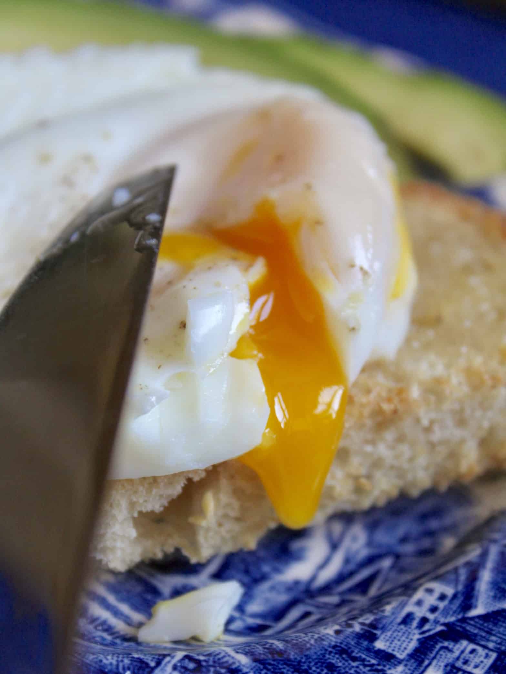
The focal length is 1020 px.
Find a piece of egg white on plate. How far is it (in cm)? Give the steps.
Pixel: (193, 614)
Edge pixels: (137, 637), (243, 591)
Span in pixels = sqrt((243 - 137)**2 + (637 - 591)**2) = 116 px
Real span ~ 1.4 cm
Depth = focal length * real span / span in pixels = 1020 * 1.4 / 116 = 12.3 cm
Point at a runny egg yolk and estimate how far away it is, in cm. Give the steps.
Pixel: (285, 362)
Edge pixels: (258, 205), (309, 521)
Span in pixels = sqrt((309 - 258)**2 + (521 - 205)**2) = 320 px
Real span ~ 4.0 cm
Depth = focal length * real span / span in pixels = 1020 * 4.0 / 320 = 12.8 cm
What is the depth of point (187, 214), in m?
0.142
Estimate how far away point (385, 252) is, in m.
0.138
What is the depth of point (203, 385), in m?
0.120
